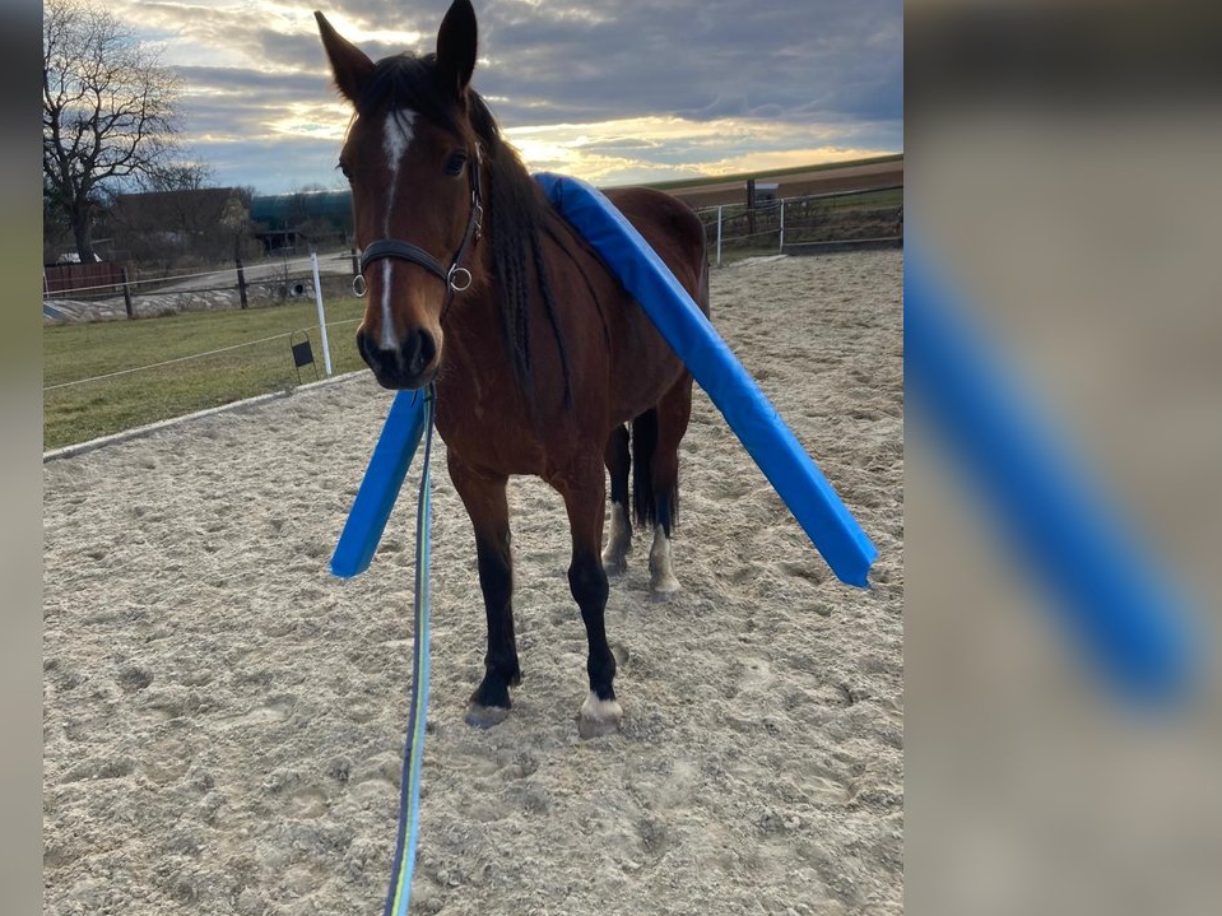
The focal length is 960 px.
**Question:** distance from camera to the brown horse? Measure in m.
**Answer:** 2.57

